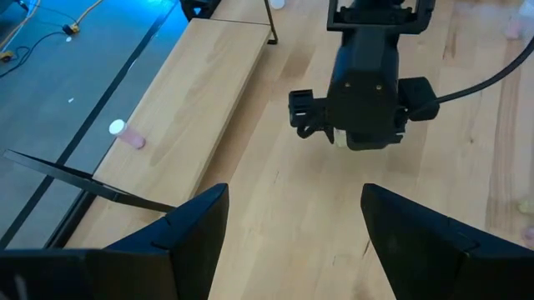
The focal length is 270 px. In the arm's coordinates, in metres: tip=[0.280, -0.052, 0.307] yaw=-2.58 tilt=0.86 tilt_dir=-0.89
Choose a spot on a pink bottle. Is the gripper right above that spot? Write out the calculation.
Pink bottle: pixel (121, 130)
Spot straight below the gripper: (307, 272)
Error right in the picture ≈ -0.283 m
Error up in the picture ≈ 0.205 m
Picture right, in the arm's axes = (cos(yaw), sin(yaw)) = (cos(-2.58), sin(-2.58)) = (-0.846, -0.533)
Picture up, in the arm's axes = (-sin(yaw), cos(yaw)) = (0.533, -0.846)
Move = error right · picture right + error up · picture up = -0.283 · (-0.846, -0.533) + 0.205 · (0.533, -0.846) = (0.349, -0.023) m
Goal = tip + move = (0.280, -0.052) + (0.349, -0.023) = (0.629, -0.075) m
Length of the move = √(0.349² + (-0.023)²) = 0.350 m
Lined up (within 0.02 m)? 0.350 ≥ 0.02, so no
